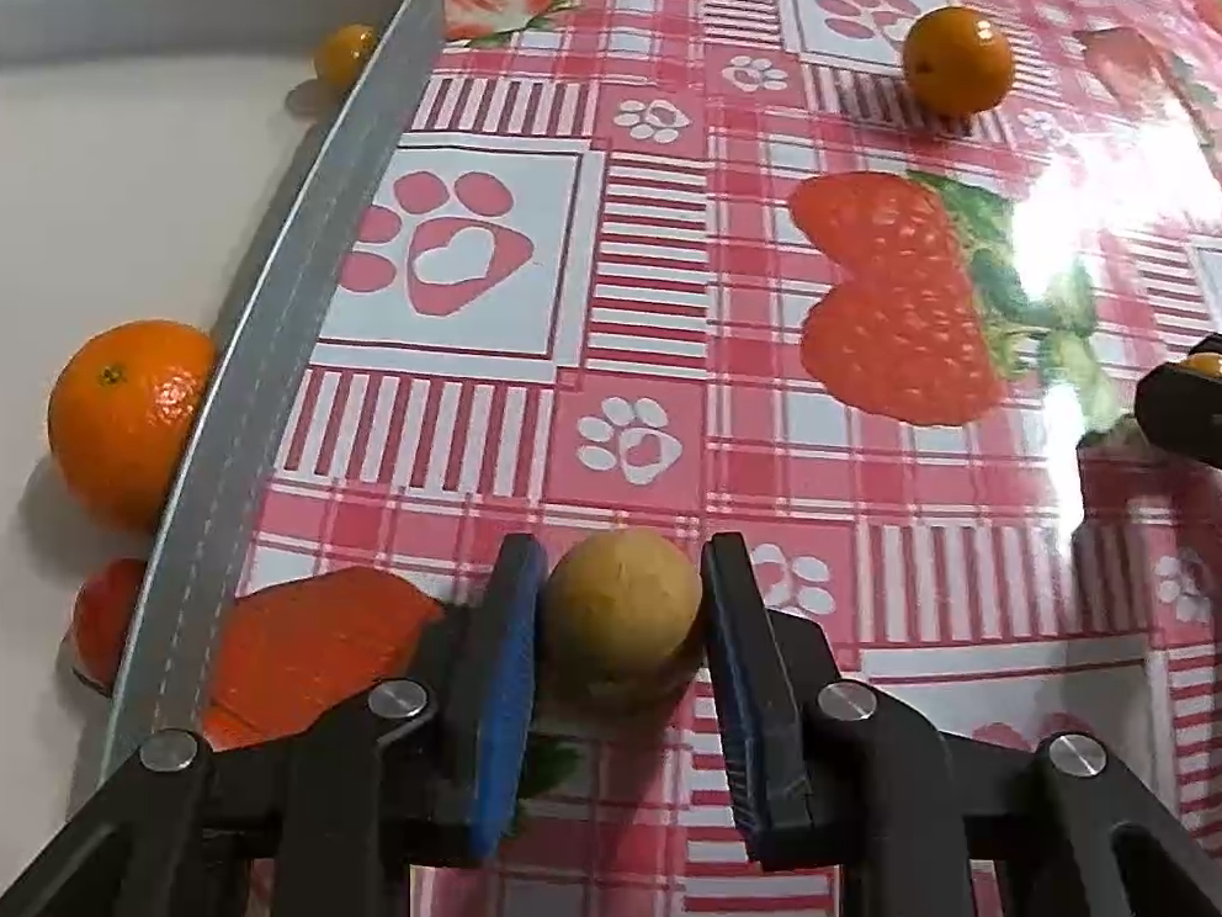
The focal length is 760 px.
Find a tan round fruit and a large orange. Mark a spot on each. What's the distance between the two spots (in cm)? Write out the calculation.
Tan round fruit: pixel (620, 599), depth ≈ 10.2 cm
Large orange: pixel (127, 393), depth ≈ 10.6 cm
Gap in the image plane ≈ 8.6 cm
Depth gap = 10.6 − 10.2 = 0.4 cm
Distance = √(gap in the image plane² + depth gap²) = √(8.6² + 0.4²) = 8.6 cm
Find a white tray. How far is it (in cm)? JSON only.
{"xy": [100, 143], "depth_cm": 18.4}
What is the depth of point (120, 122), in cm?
18.9
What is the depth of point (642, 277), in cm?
16.8
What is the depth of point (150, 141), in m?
0.184
